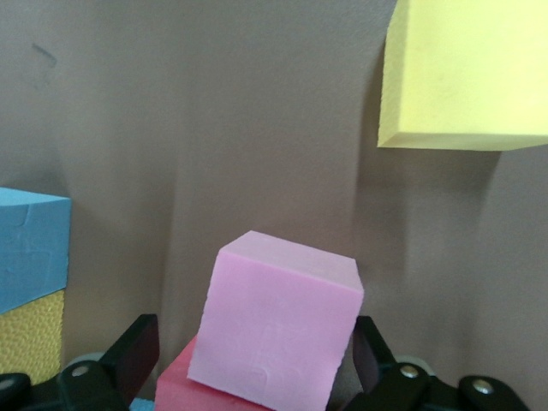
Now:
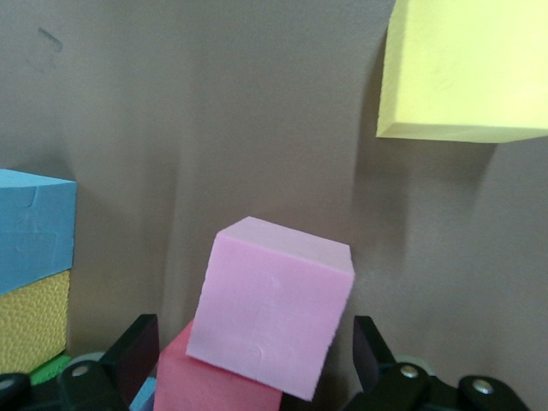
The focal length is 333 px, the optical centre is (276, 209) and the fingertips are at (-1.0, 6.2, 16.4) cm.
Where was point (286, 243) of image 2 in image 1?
[289, 259]
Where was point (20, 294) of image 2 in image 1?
[12, 316]
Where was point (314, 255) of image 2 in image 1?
[321, 271]
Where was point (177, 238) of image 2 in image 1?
[175, 255]
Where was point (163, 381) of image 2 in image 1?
[162, 407]
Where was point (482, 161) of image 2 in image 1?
[487, 170]
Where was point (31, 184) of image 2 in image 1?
[23, 202]
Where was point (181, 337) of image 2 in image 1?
[181, 359]
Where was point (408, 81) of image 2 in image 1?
[411, 89]
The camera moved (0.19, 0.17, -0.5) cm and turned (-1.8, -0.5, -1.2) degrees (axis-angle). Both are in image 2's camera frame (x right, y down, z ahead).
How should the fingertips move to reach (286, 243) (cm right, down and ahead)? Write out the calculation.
Same point in image 1: (289, 259)
Lens distortion: small
With the camera's turn undone = (289, 259) rotated by (1.8, 0.5, 1.2) degrees = (291, 249)
Disparity in y = 249 - 243 = 6 px, too small to triangulate
Depth: about 15.4 cm
Right of the camera = (x - centre x) * depth / focal length = (286 - 276) * 15.4 / 333 = 0.5 cm
Down from the camera = (y - centre y) * depth / focal length = (243 - 209) * 15.4 / 333 = 1.6 cm
From the fingertips = (right, down, depth) - fingertips = (0.5, 1.6, 15.4) - (-1.0, 6.2, 16.4) = (1.5, -4.6, -1.0) cm
Would closing now pinch that exact spot? no
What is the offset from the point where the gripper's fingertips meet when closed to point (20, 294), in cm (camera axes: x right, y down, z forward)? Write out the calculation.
Same point in image 1: (12, 316)
Lens distortion: small
With the camera's turn undone = (12, 316) rotated by (1.8, 0.5, 1.2) degrees = (17, 298)
Disparity in y = 298 - 294 = 4 px, too small to triangulate
Depth: about 19.2 cm
Right of the camera: about -14.9 cm
Down from the camera: about 5.0 cm
From the fingertips = (right, down, depth) - fingertips = (-14.9, 5.0, 19.2) - (-1.0, 6.2, 16.4) = (-13.9, -1.2, 2.8) cm
Would closing now pinch that exact spot? no
